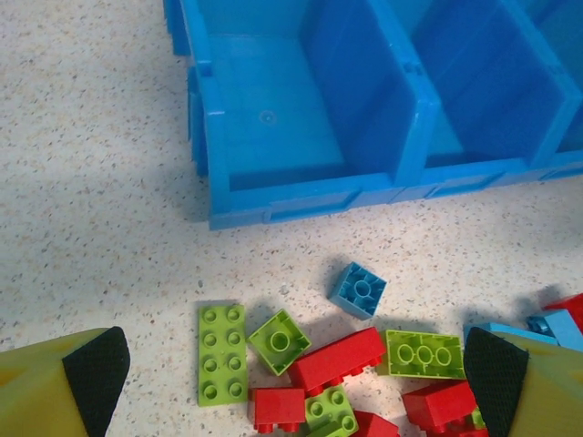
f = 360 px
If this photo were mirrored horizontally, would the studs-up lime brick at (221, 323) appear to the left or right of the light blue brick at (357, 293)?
Right.
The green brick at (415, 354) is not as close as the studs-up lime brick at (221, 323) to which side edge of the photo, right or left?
Left.
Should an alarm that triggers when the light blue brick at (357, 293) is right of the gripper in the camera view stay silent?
No.
